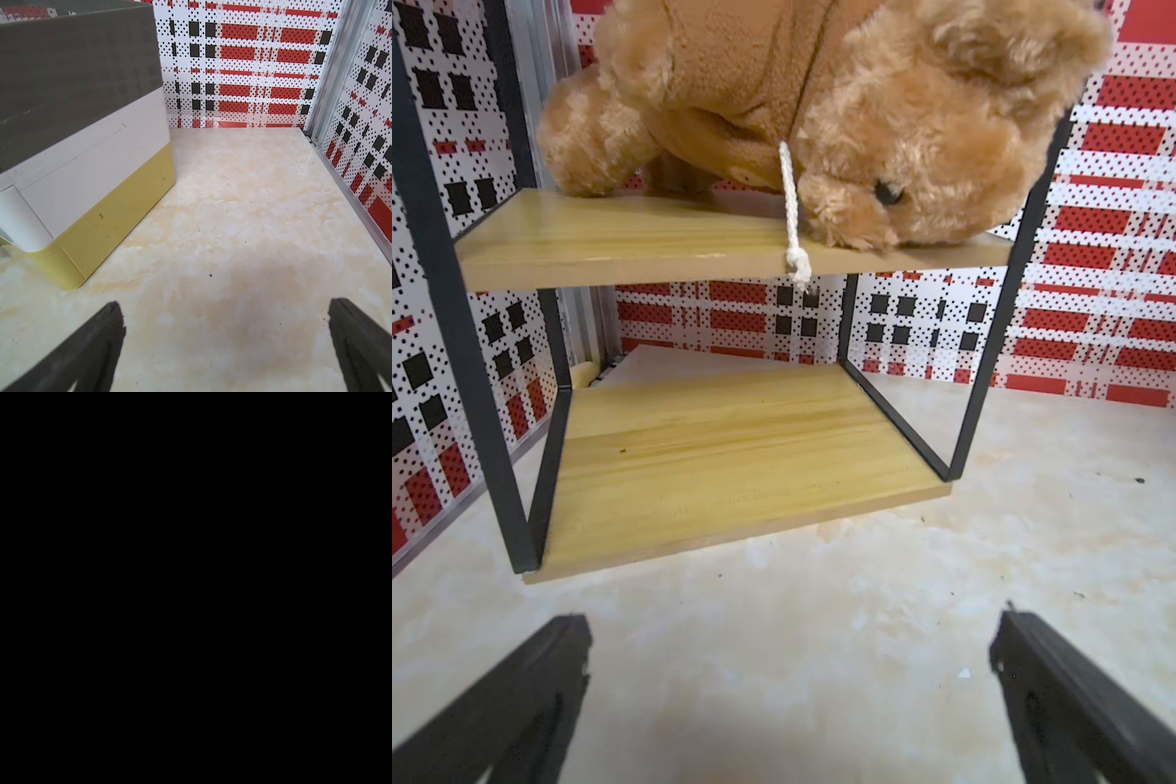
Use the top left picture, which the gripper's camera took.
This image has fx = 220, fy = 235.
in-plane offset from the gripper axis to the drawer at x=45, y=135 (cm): 13.4 left and 5.1 up
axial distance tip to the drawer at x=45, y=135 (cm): 9.7
